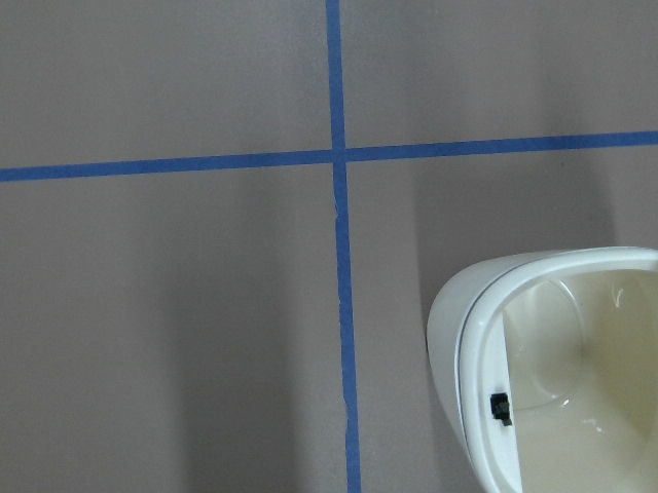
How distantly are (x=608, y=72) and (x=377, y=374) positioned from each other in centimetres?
28.1

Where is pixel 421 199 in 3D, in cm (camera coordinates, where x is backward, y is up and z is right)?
(-35.3, 3.4, 6.7)

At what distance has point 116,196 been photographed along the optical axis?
0.362 meters

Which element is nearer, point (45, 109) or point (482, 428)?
point (482, 428)

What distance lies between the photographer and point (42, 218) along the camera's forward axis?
1.194ft

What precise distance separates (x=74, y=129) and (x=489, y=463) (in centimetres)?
36.0

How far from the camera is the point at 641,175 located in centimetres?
34.8

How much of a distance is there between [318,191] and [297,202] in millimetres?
18

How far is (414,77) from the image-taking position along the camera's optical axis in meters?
0.355

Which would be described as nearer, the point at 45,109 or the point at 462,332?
the point at 462,332

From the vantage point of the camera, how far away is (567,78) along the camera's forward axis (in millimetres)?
351

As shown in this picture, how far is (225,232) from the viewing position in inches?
14.11

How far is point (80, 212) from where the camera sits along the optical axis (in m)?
0.363

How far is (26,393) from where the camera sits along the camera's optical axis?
1.190 feet

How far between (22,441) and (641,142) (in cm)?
51.7

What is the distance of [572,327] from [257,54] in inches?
12.07

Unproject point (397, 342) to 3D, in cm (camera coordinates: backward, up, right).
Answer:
(-35.2, -7.2, 5.0)

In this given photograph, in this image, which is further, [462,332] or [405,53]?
[405,53]

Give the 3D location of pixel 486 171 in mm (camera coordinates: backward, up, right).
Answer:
(-352, 55, 116)

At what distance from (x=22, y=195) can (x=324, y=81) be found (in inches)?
9.75

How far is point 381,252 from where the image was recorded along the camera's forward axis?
0.354 m
